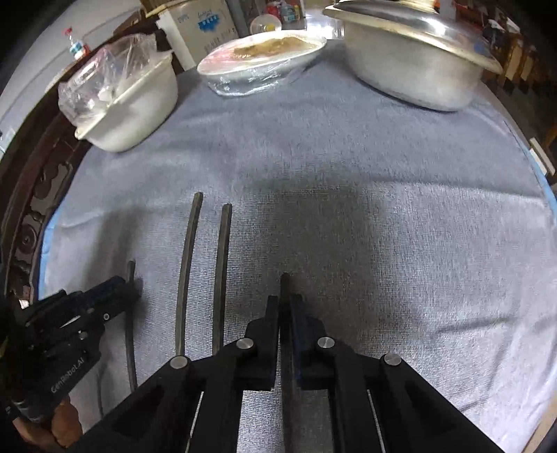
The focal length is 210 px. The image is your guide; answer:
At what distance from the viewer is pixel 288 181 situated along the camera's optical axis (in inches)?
5.71

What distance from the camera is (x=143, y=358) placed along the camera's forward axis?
4.73 inches

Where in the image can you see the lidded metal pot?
(418, 59)

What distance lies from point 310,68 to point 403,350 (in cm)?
30.3

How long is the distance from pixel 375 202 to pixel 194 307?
135mm

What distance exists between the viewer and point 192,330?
12.1 cm

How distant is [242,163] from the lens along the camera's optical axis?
159 mm

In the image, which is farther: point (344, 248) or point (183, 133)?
point (183, 133)

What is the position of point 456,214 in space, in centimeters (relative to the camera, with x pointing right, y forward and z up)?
(12.5, 11.4, 2.2)

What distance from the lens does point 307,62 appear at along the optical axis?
18.5 cm

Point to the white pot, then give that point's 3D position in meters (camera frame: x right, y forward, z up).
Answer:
(132,105), at (-0.169, 0.157, 0.159)

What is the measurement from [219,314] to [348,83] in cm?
25.2

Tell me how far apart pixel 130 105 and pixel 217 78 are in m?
0.11

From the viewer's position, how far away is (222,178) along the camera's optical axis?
157 millimetres

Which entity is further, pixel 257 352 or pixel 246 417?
pixel 246 417

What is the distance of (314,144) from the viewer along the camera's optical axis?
0.15 metres

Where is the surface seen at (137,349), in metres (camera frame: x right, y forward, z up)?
(-0.111, 0.123, -0.080)

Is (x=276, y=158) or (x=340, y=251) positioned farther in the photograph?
(x=276, y=158)

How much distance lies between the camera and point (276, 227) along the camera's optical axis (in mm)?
135
